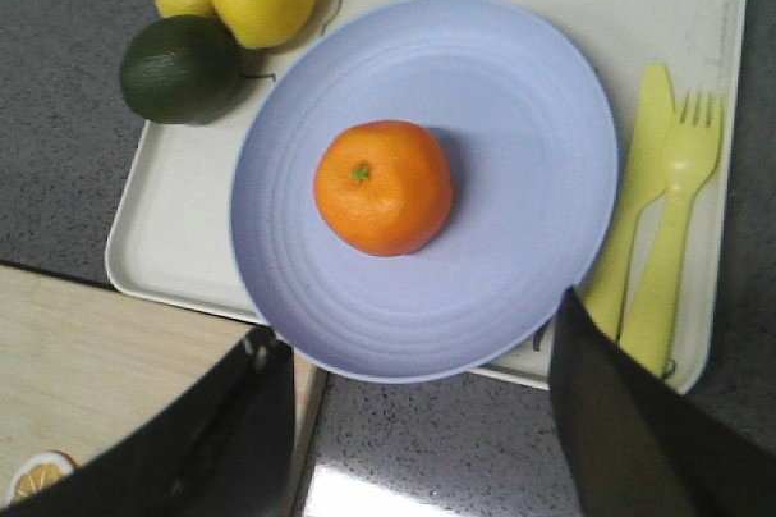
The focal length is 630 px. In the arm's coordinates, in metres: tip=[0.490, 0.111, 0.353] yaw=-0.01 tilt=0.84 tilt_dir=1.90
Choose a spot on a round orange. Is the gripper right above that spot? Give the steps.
Round orange: pixel (381, 190)
Where the gripper would land: (581, 432)
Error right in the picture ≈ -0.072 m
Error up in the picture ≈ 0.110 m
Picture right, in the arm's axes = (cos(yaw), sin(yaw)) = (cos(-0.01), sin(-0.01)) = (1.000, -0.010)
Picture up, in the arm's axes = (-sin(yaw), cos(yaw)) = (0.010, 1.000)
Move = error right * picture right + error up * picture up = -0.072 * (1.000, -0.010) + 0.110 * (0.010, 1.000) = (-0.071, 0.111) m
New position = tip + move = (0.490, 0.111) + (-0.071, 0.111) = (0.419, 0.222) m
Length of the move = sqrt((-0.071)^2 + 0.111^2) = 0.132 m
Lined up (within 0.02 m)? 0.132 >= 0.02, so no
